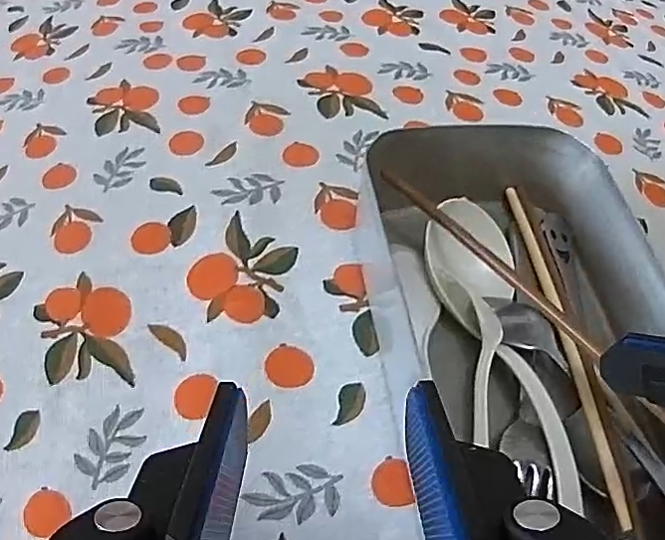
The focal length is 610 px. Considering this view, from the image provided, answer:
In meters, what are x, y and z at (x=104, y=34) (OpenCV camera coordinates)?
(-0.175, -0.179, 0.420)

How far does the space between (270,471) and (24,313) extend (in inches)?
5.49

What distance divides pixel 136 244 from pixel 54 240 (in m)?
0.046

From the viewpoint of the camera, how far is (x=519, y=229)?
0.307 m

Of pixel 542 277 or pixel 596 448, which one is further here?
pixel 542 277

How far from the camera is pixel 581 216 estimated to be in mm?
303

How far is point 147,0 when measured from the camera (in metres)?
0.456

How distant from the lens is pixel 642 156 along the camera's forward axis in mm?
374

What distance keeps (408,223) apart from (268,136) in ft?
0.352

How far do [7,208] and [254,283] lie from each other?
15.0 centimetres

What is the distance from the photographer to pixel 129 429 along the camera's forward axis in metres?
0.236

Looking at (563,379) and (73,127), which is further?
(73,127)

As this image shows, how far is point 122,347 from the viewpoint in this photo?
0.850 feet

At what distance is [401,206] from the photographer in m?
0.302

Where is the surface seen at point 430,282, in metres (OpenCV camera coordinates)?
(0.043, 0.006, 0.269)

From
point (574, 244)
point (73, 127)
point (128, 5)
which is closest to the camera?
point (574, 244)

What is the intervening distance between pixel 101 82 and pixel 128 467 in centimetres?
26.8

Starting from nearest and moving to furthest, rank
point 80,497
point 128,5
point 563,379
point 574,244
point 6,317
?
point 80,497 → point 563,379 → point 6,317 → point 574,244 → point 128,5

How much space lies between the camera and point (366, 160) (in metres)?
0.263

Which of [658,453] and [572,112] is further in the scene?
[572,112]

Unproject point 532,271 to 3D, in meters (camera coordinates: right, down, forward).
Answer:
(0.097, 0.001, 0.288)

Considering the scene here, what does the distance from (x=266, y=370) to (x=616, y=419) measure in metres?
0.156

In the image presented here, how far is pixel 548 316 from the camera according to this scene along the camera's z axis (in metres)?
0.265
